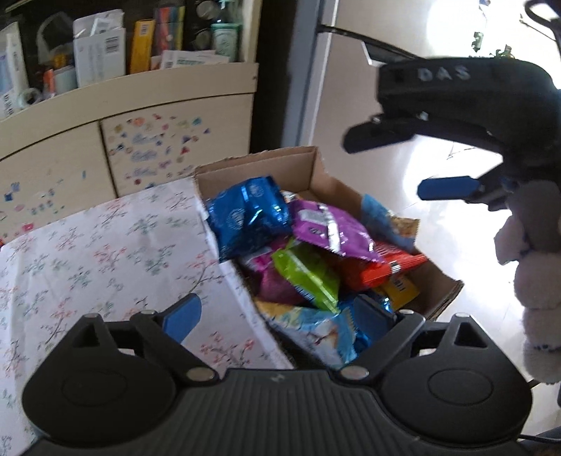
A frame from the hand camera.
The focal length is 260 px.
- If the gripper drifted off the green snack packet @ (297, 262) and ended up over the yellow packet @ (400, 288), which way did it drift, right or left?
- Right.
- When a scanner sweeps this picture from top to bottom, does it reach the yellow packet @ (400, 288) later than the blue packet @ (248, 214)?
- Yes.
- From the camera's view, is the claim 'the yellow packet @ (400, 288) is not left of the green snack packet @ (297, 262)' mistaken?
- No.
- If you pan a magnifier downward starting at the photo's top edge, which of the yellow packet @ (400, 288) or the blue packet @ (248, 214) does it pass over first?
- The blue packet.
